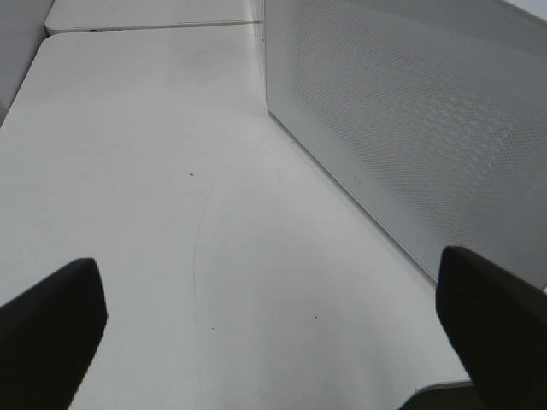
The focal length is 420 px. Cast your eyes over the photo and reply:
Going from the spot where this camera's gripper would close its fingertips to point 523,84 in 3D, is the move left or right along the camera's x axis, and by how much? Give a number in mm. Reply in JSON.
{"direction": "right", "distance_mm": 139}

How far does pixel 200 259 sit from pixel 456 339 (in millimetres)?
331

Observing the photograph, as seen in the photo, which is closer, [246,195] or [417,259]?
[417,259]

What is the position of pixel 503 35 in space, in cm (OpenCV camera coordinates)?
(12.7, -8.3, 23.4)

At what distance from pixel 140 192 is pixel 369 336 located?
0.936ft

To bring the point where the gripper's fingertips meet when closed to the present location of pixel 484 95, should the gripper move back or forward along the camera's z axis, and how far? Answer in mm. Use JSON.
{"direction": "forward", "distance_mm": 140}

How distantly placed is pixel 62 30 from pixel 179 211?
1.467 feet

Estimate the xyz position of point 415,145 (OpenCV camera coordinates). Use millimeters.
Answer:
(114, -32, 334)

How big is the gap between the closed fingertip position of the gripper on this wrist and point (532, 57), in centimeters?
19.9

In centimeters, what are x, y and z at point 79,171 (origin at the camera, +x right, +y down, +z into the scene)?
(-22.7, -1.8, 50.0)

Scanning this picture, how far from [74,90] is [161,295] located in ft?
1.180

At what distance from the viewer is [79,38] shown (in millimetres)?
690

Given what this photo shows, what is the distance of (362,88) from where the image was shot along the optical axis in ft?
1.187

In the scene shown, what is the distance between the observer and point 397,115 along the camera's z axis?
338 millimetres

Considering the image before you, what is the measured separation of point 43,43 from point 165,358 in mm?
565

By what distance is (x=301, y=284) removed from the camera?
40.0 cm

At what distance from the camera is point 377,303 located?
15.23 inches

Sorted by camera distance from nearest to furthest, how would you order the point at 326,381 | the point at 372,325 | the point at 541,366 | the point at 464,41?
the point at 541,366
the point at 464,41
the point at 326,381
the point at 372,325

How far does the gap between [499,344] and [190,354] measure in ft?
1.020

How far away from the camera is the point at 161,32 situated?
2.287ft

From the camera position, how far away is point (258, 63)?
636mm

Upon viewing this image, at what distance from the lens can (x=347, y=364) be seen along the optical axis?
1.157ft

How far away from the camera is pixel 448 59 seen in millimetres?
273

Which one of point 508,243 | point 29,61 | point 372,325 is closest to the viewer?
point 508,243

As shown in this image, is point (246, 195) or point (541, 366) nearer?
point (541, 366)

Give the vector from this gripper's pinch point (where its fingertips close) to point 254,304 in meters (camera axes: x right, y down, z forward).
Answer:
(-0.016, 0.077, 0.267)

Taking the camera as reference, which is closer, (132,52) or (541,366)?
(541,366)
